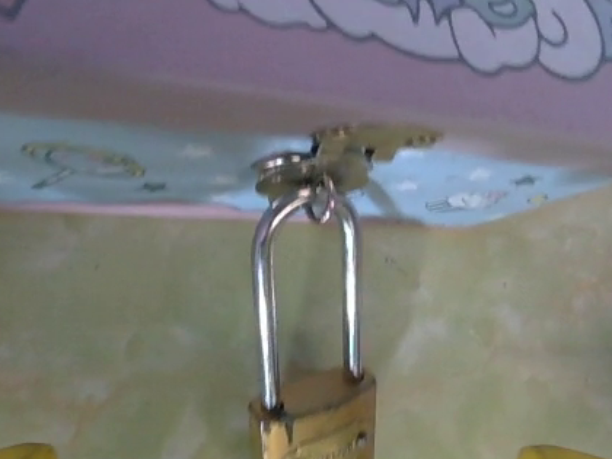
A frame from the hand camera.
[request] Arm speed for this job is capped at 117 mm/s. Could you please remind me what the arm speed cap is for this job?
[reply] 117 mm/s
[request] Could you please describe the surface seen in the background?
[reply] A mottled, greenish marbled surface
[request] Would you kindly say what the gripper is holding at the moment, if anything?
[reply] The gripper does not appear to be holding anything, as its yellow tips are apart at the bottom corners.
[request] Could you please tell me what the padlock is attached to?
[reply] The padlock is hooked through the metal clasp on the cartoon-decorated box.
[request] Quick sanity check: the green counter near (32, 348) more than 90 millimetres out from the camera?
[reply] Yes
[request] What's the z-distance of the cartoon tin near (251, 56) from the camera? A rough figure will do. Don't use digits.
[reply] Seventy-two millimetres
